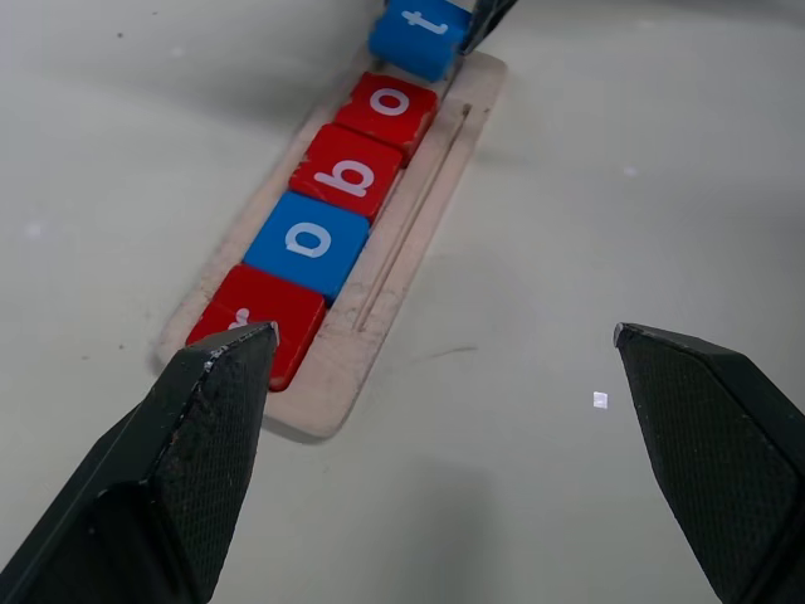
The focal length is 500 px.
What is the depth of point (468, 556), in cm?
12.5
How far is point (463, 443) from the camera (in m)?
0.139
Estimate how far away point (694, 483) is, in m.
0.076
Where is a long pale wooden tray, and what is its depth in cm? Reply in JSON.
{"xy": [317, 402], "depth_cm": 13.9}
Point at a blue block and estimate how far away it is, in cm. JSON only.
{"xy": [308, 244], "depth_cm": 15.5}
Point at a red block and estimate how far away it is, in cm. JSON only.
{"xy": [347, 170], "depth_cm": 16.8}
